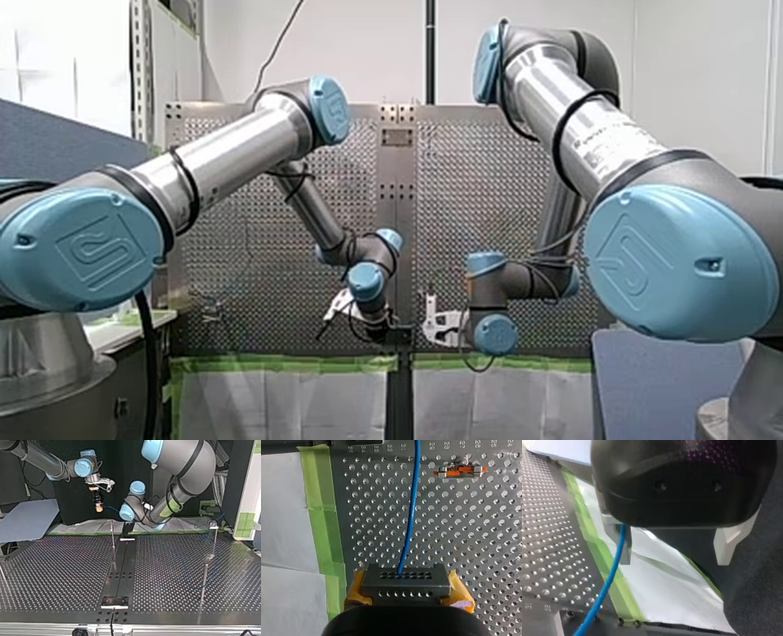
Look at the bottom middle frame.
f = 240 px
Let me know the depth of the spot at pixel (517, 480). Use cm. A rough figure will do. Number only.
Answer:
32
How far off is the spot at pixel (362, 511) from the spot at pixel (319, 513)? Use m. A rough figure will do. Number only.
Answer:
0.07
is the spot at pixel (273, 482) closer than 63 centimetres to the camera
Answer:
yes
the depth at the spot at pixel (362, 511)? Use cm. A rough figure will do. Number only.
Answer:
39
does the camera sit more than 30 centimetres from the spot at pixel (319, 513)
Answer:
yes
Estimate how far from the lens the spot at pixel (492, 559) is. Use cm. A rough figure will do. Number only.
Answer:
36
